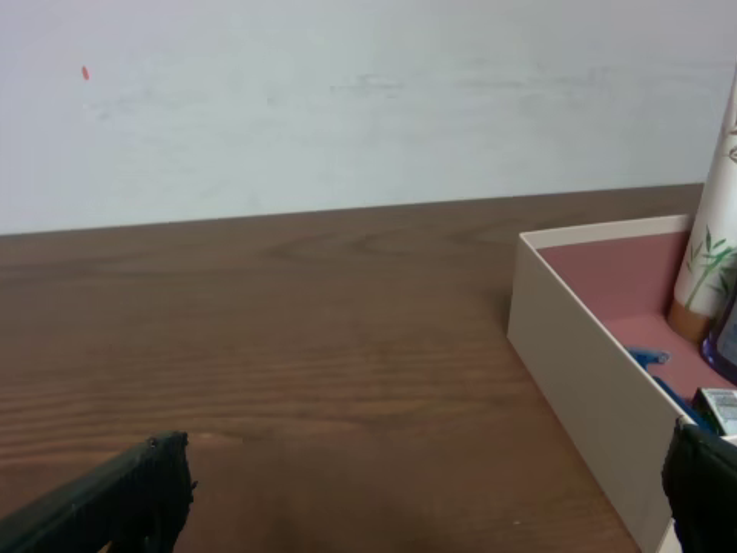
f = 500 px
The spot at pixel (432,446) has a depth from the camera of 305 mm.
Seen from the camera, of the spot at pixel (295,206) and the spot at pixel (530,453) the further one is the spot at pixel (295,206).
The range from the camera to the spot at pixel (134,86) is 539 mm.
